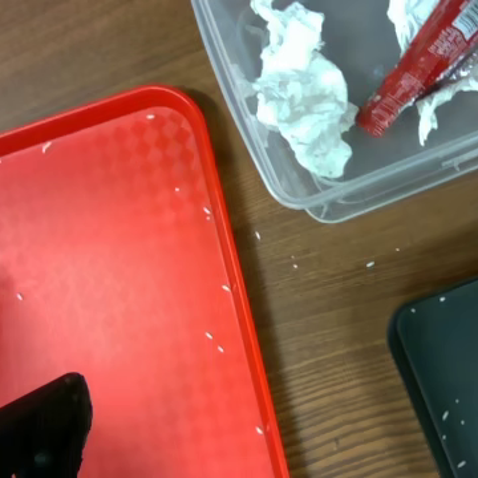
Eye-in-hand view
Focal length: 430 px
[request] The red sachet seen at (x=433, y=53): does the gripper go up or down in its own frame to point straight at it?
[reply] You'd move up.
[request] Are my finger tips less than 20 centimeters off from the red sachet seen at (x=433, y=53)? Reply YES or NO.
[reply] NO.
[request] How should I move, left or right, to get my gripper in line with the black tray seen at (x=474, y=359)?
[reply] Right, I think.
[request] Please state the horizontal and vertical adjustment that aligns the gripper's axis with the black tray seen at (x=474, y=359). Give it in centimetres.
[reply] The gripper should go 12.8 centimeters right and 13.8 centimeters down.
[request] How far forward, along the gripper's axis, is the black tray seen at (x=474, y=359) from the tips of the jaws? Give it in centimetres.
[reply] About 17.6 centimeters.
